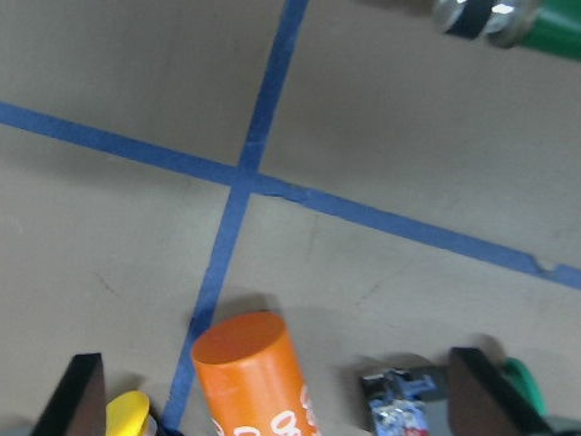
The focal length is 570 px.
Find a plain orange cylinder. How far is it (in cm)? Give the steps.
Position in the image: (255, 387)
Opposite edges: (209, 406), (303, 377)
Size in pixels = sqrt((303 - 209)^2 + (406 - 377)^2) = 98 px
Actual size ≈ 4.4 cm
Distance from the camera = focal length * actual size / size in pixels = 570 * 4.4 / 98 = 25.6 cm
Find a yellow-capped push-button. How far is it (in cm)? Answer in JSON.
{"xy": [126, 421], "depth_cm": 26.6}
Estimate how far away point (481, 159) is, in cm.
25.8
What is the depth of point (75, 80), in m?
0.254
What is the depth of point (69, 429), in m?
0.116
